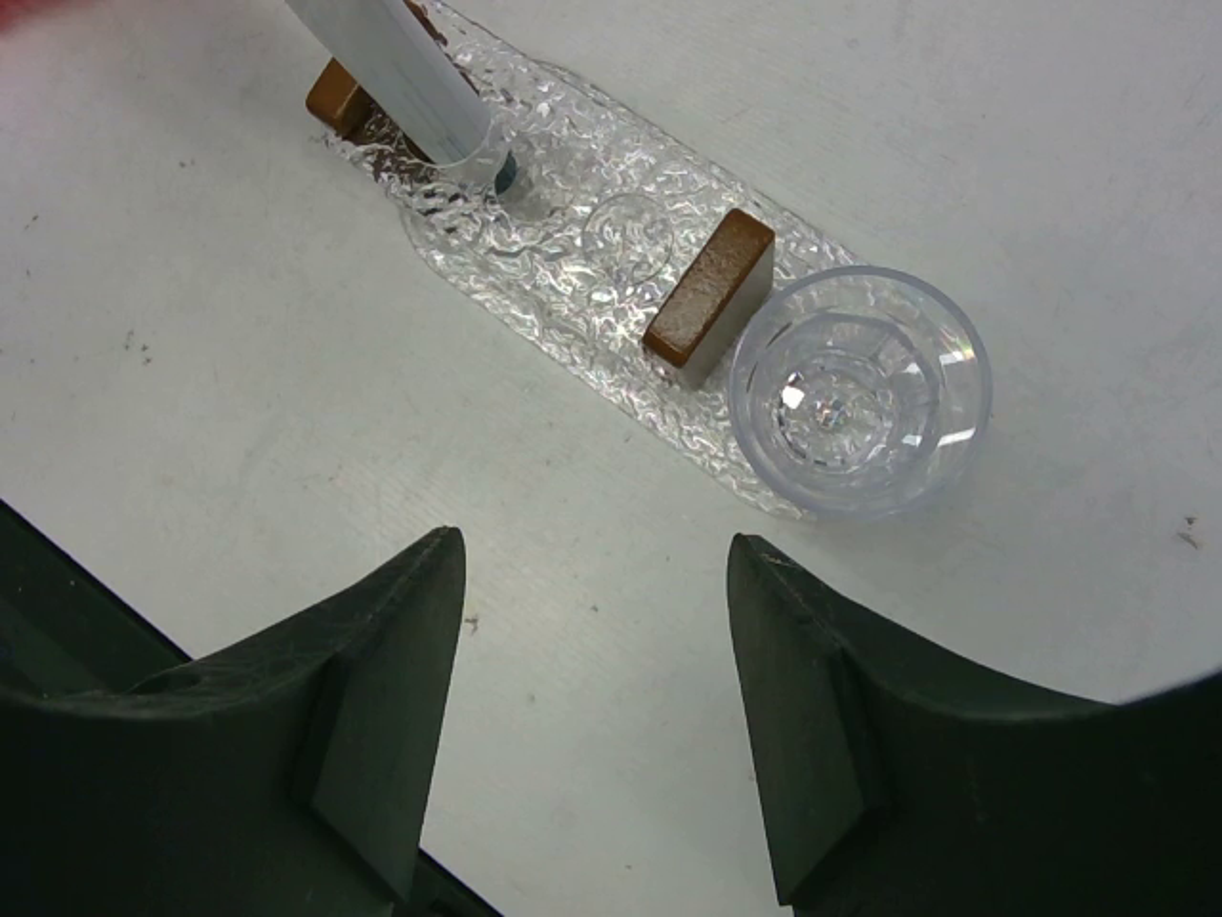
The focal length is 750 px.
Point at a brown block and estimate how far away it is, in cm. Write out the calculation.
Location: (722, 287)
Opposite edges: (671, 361), (766, 228)
Size in pixels = √((766 − 671)² + (361 − 228)²) = 163 px
Real size ≈ 5.7 cm
Depth = focal length × real size ÷ size in pixels = 750 × 5.7 ÷ 163 = 26.2 cm
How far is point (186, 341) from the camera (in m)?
0.401
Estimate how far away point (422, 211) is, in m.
0.372
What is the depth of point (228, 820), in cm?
6.0
